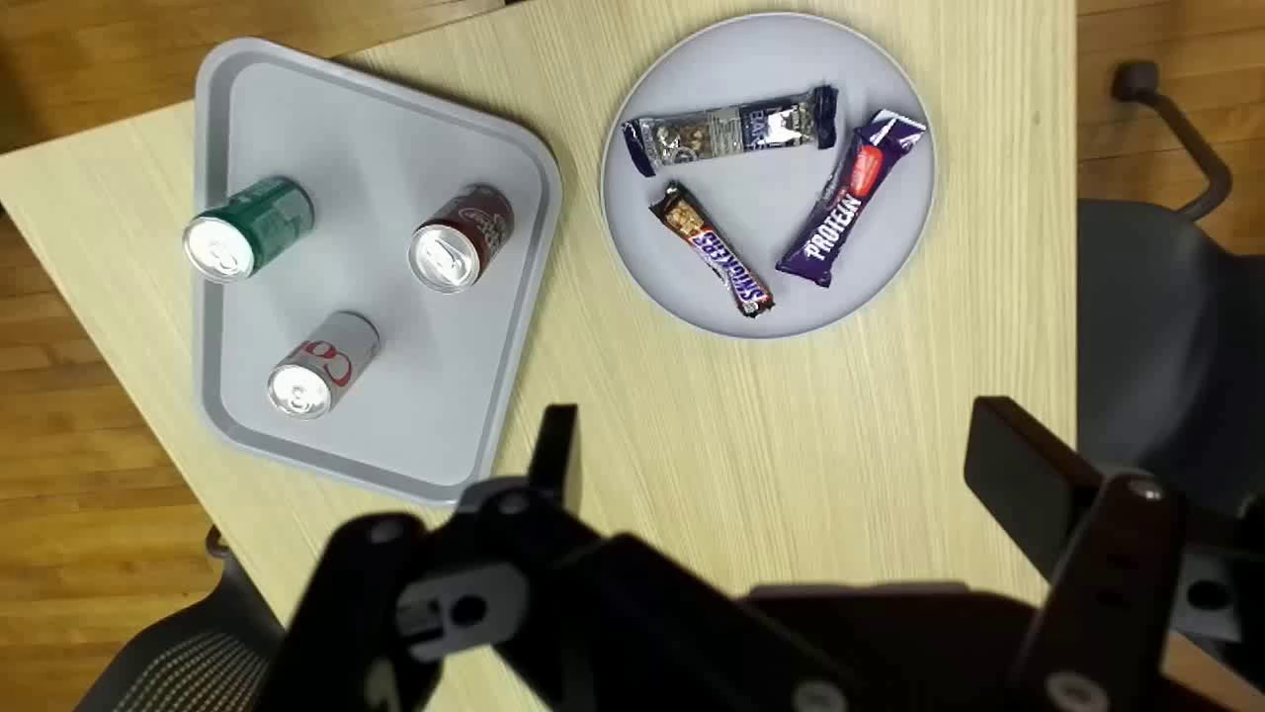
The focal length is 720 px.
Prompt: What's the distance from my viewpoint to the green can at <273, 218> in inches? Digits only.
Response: 22.5

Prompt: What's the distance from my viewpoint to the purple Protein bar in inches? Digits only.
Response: 22.1

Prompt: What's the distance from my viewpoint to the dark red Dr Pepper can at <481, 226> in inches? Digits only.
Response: 21.4

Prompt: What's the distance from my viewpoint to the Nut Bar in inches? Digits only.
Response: 21.7

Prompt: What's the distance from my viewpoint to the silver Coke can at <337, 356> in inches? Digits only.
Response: 23.8

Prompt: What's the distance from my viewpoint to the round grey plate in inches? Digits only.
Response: 23.2

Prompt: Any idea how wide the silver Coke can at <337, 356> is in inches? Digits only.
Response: 2.1

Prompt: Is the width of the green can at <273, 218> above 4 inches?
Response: Nope.

